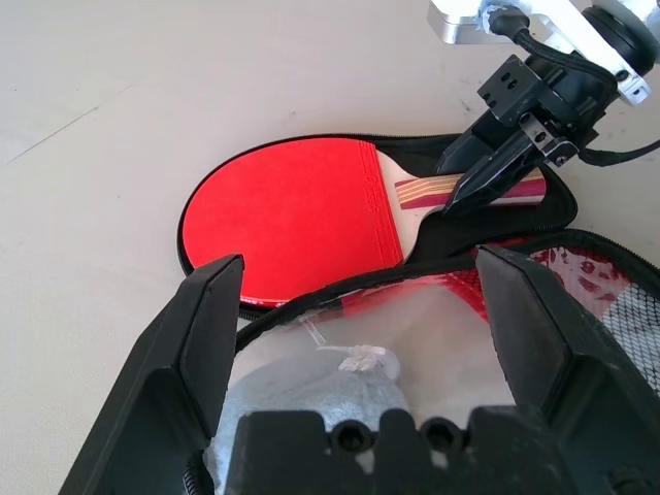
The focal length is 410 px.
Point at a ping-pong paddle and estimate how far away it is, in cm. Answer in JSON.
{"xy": [320, 211], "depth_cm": 29.1}
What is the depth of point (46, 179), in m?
0.365
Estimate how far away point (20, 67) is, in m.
0.506
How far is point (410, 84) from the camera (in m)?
0.447
